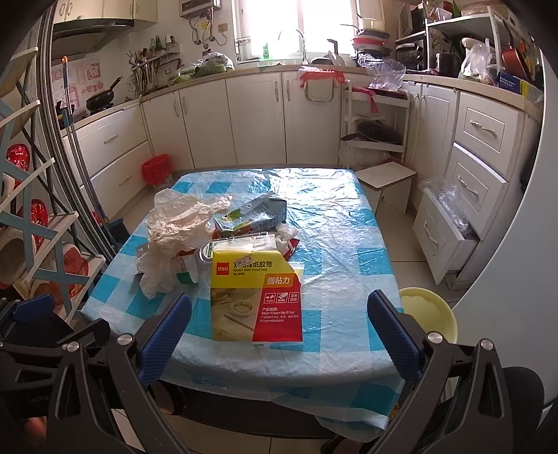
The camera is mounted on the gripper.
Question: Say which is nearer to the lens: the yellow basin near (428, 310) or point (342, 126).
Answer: In this photo, of the yellow basin near (428, 310) and point (342, 126), the one closer to the camera is the yellow basin near (428, 310).

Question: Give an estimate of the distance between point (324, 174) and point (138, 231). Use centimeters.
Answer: From point (324, 174) to point (138, 231) it is 47.2 cm.

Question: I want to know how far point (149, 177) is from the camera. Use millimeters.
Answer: Point (149, 177) has a depth from the camera of 1379 mm.

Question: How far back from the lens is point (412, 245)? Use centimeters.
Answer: From the lens, point (412, 245) is about 88.9 cm away.

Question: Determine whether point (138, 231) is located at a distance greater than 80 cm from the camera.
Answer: Nope.

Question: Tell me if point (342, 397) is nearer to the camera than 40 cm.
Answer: Yep.

